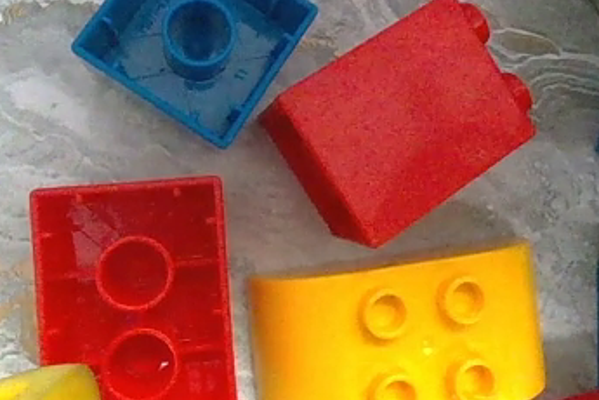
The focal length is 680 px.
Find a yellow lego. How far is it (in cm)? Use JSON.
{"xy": [381, 350], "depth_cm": 13.0}
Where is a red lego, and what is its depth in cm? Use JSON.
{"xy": [127, 254], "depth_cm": 12.0}
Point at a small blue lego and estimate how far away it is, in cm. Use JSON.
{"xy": [197, 30], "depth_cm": 13.0}
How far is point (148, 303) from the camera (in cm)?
11.8
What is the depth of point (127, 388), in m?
0.118
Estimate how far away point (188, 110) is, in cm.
13.6
